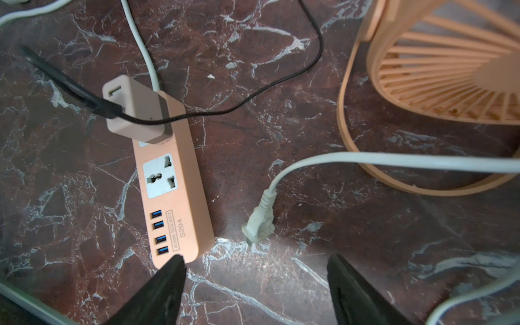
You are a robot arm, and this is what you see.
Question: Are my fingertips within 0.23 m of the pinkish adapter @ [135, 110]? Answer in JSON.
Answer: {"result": true}

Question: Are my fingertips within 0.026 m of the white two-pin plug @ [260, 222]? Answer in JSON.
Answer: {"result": false}

